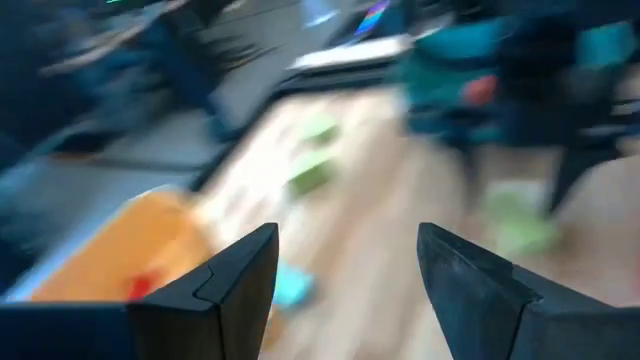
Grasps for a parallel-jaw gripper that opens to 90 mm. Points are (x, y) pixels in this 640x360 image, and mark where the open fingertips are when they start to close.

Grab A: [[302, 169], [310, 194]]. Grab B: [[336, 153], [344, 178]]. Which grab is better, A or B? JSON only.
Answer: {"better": "A", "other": "misses"}

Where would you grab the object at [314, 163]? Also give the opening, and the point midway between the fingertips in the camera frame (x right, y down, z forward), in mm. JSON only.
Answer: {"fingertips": [[282, 196], [340, 166]], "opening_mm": 84, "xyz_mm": [-14, -2, 418]}

